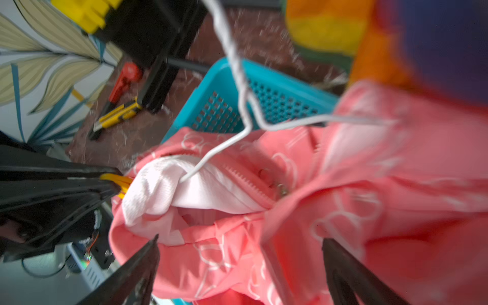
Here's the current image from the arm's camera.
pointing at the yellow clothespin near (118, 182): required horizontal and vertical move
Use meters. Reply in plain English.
Move 0.103 metres left and 0.000 metres up to align with the yellow clothespin near (118, 182).
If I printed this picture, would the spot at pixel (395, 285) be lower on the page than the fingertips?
Yes.
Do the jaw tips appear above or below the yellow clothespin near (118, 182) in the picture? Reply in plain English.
The jaw tips appear below the yellow clothespin near (118, 182) in the picture.
